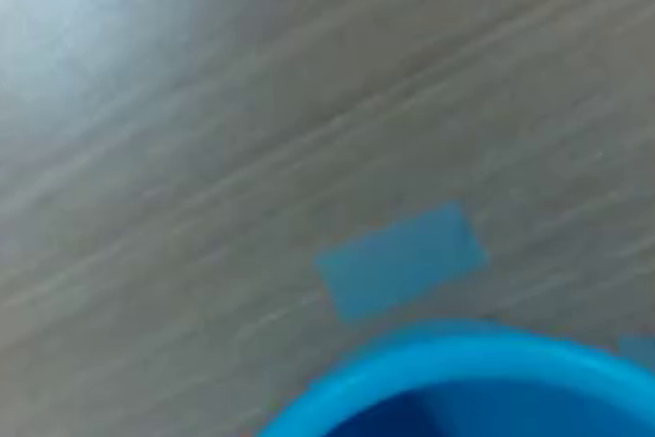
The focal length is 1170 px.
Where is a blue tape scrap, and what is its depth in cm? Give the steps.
Pixel: (389, 267)
Edges: (329, 292), (473, 234)
Size in pixels = sqrt((473 - 329)^2 + (292 - 234)^2) = 155 px
Actual size ≈ 3.4 cm
Distance = focal length * actual size / size in pixels = 1170 * 3.4 / 155 = 25.7 cm
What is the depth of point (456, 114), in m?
0.254
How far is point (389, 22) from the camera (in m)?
0.253
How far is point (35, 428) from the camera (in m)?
0.272
